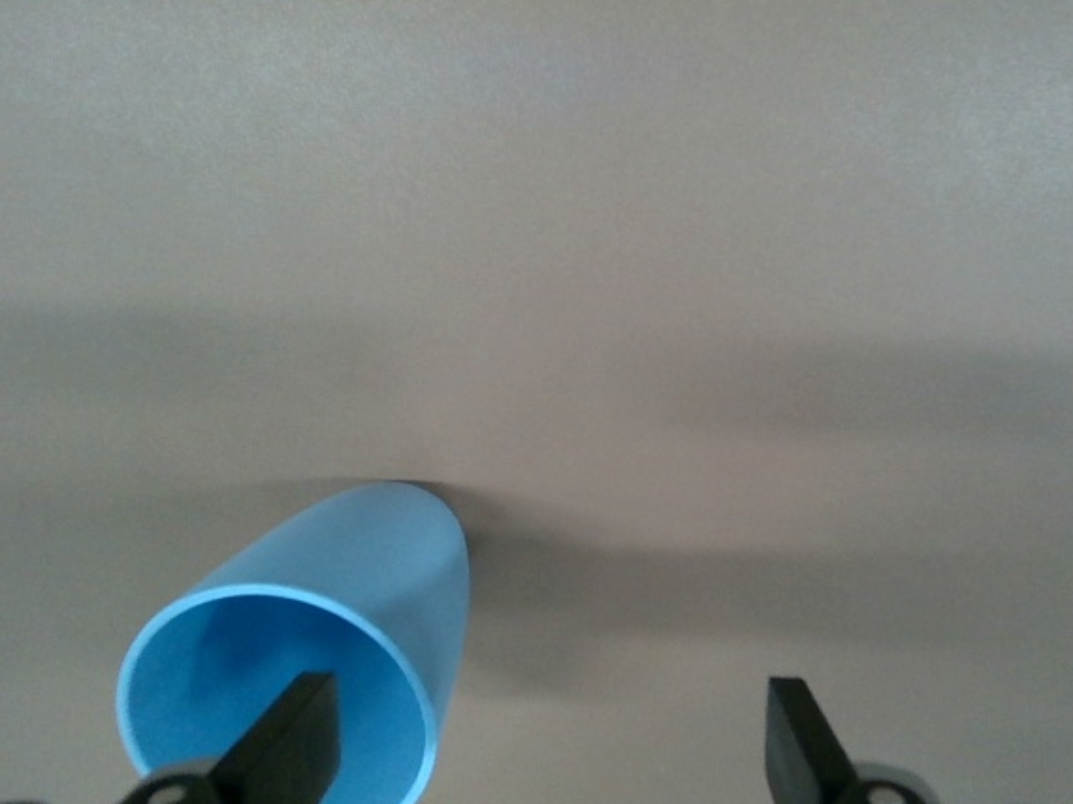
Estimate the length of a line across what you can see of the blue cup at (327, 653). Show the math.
Actual size ~ 6.8 cm
Opposite edges: (196, 586), (445, 715)
Size in the image = sqrt((445 - 196)**2 + (715 - 586)**2) = 280 px
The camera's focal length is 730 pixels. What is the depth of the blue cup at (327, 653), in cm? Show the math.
Depth = focal length * actual size / size in the image = 730 * 6.8 / 280 = 17.7 cm
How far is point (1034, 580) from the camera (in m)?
0.280
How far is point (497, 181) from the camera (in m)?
0.239
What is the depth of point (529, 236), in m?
0.244
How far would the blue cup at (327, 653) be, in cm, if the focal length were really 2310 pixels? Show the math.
Depth = focal length * actual size / size in the image = 2310 * 6.8 / 280 = 56.1 cm
